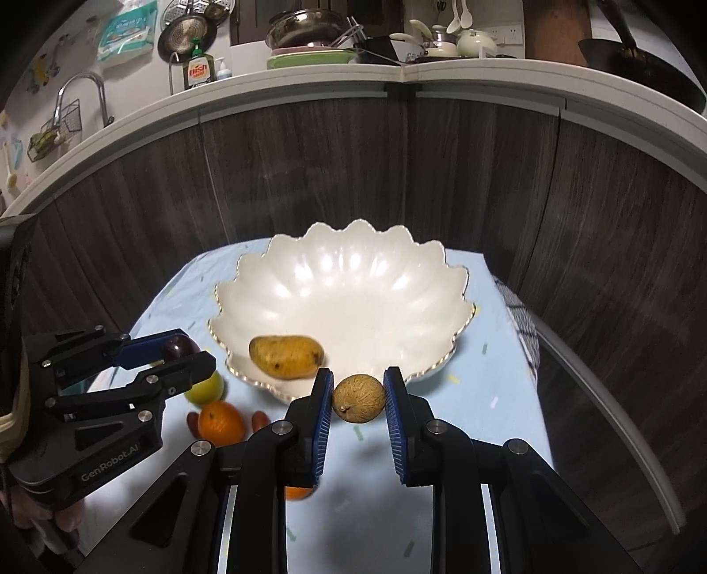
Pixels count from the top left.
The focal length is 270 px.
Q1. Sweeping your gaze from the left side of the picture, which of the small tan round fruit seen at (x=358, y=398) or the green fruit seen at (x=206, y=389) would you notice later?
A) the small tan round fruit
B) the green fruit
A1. A

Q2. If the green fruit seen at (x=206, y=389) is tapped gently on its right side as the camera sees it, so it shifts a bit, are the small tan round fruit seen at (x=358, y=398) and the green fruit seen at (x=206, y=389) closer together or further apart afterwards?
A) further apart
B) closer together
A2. A

